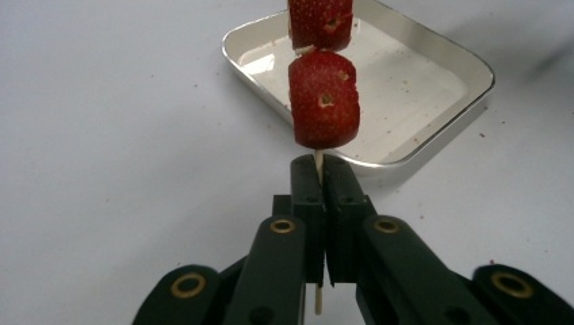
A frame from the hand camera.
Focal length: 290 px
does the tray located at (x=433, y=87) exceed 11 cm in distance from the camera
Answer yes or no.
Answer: yes
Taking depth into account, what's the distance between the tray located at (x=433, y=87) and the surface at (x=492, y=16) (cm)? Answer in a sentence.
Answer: distance from the tray located at (x=433, y=87) to the surface at (x=492, y=16) is roughly 15.5 cm
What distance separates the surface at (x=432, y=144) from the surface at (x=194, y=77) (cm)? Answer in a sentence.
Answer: The direct distance between the surface at (x=432, y=144) and the surface at (x=194, y=77) works out to 16.4 cm.
